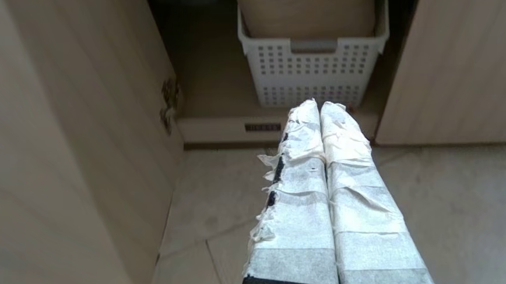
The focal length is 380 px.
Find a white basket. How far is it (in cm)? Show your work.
Position in the image: (319, 68)
Opposite edges: (251, 71), (389, 29)
Span in the image = sqrt((389 - 251)**2 + (71 - 29)**2) = 144 px
True span ~ 25.4 cm
Depth = focal length * true span / span in the image = 380 * 25.4 / 144 = 67.0 cm
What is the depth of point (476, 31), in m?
0.527
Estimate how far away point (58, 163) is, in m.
0.402
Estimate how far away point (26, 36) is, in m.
0.351
